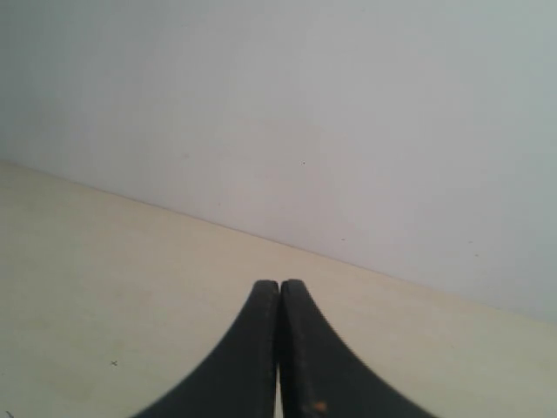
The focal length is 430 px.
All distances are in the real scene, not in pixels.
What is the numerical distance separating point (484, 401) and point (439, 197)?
0.954 ft

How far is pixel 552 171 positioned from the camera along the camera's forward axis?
611mm

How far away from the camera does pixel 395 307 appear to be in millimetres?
654

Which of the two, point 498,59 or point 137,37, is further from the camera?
point 137,37

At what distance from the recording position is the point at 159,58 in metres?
0.758

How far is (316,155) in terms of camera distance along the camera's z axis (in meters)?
0.720

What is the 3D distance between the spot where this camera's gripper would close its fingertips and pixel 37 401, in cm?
42.3

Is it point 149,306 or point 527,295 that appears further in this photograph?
point 527,295

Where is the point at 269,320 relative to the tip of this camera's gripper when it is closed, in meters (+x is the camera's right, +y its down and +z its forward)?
(-0.003, -0.006, -0.027)

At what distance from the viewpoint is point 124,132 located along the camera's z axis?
0.837 meters

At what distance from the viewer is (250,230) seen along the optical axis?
814 mm

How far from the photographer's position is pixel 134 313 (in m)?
0.564

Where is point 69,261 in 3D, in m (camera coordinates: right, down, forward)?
(-0.313, 0.104, 0.650)

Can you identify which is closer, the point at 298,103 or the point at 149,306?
the point at 149,306

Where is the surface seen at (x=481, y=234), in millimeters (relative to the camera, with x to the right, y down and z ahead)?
(318, 66, 673)

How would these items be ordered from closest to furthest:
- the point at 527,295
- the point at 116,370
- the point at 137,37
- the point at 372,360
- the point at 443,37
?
the point at 116,370, the point at 372,360, the point at 443,37, the point at 527,295, the point at 137,37

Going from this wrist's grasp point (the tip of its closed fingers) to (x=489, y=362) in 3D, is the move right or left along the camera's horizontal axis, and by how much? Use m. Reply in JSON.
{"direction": "right", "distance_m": 0.278}

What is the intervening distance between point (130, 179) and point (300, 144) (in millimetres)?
372

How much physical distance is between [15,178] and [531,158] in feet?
3.088

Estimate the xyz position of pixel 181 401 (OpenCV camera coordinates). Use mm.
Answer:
(-14, 31, 64)

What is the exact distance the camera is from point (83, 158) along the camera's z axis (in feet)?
2.934

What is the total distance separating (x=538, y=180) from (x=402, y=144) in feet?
0.637

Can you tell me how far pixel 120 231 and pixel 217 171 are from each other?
199 mm

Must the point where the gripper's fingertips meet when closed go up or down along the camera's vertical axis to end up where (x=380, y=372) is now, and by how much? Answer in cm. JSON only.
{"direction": "down", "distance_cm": 18.5}

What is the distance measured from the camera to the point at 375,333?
593mm

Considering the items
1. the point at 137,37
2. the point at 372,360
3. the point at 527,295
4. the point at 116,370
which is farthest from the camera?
the point at 137,37
